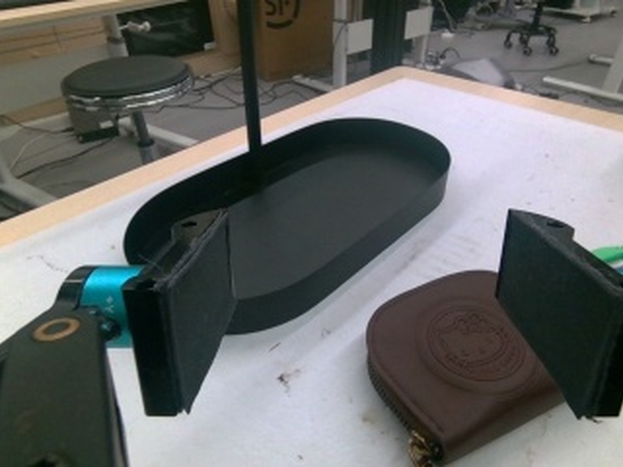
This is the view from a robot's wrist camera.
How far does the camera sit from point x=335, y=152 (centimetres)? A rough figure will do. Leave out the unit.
44
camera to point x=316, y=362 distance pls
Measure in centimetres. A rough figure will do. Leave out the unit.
24
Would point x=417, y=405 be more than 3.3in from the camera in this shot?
Yes.
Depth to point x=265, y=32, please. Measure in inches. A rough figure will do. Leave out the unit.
96
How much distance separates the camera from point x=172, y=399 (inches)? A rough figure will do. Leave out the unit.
3
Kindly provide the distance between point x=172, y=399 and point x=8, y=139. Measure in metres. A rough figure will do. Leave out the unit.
2.43
